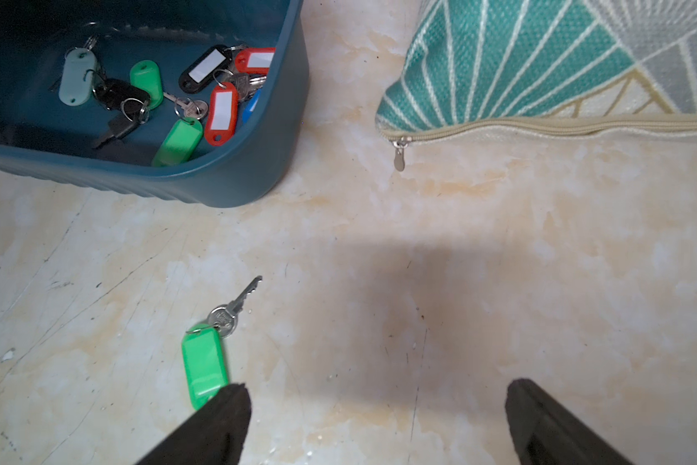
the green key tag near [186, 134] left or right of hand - left
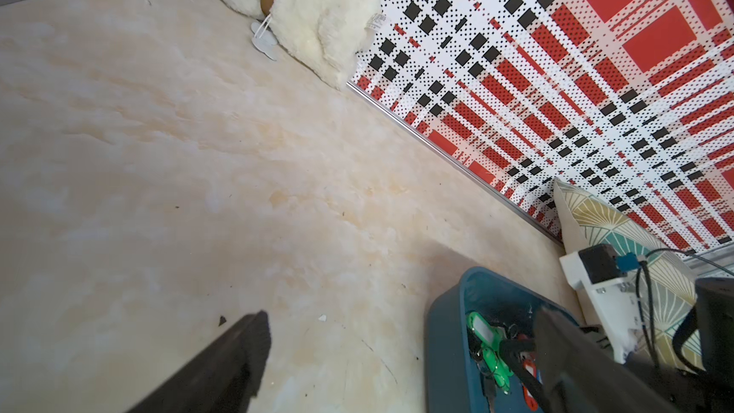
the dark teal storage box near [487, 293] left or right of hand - right
